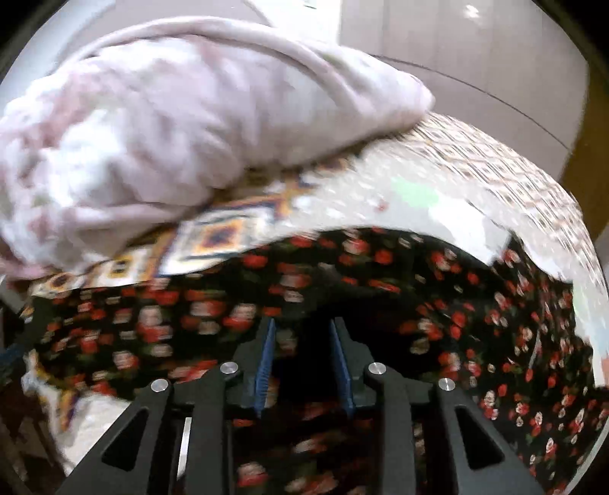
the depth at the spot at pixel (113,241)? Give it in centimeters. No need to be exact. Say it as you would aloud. Twenty-one centimetres.
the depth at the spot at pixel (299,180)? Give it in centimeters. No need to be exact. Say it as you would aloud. Twenty-eight centimetres.
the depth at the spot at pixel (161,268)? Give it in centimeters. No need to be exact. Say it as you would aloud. Twenty centimetres.
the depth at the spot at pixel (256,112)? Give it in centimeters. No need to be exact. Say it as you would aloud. Twenty-four centimetres.
